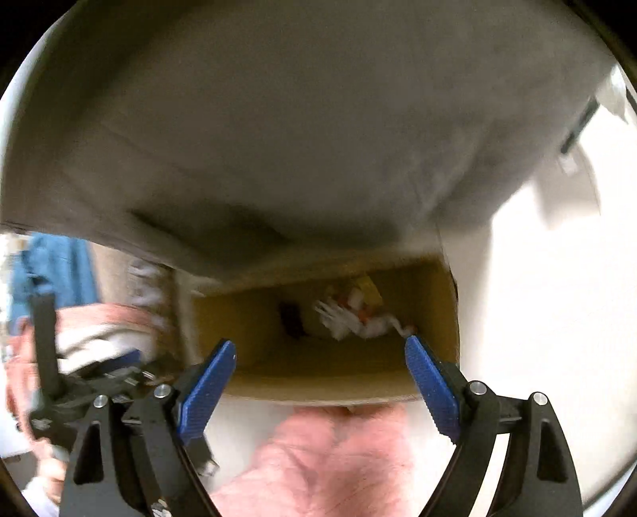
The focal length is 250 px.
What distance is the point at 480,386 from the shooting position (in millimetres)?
71

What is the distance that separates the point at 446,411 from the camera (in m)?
0.073

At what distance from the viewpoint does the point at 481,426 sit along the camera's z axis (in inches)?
2.09

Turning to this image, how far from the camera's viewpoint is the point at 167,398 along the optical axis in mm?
68

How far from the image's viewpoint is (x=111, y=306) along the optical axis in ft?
1.457

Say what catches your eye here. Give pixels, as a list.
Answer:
- tissue (342, 318)

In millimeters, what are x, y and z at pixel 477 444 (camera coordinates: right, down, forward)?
(45, 49, 47)

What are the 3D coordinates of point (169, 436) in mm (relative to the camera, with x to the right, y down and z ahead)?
(-46, 48, 51)

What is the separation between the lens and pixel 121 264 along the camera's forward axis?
50.6 centimetres

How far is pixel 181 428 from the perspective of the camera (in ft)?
0.202

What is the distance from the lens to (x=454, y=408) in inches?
2.69
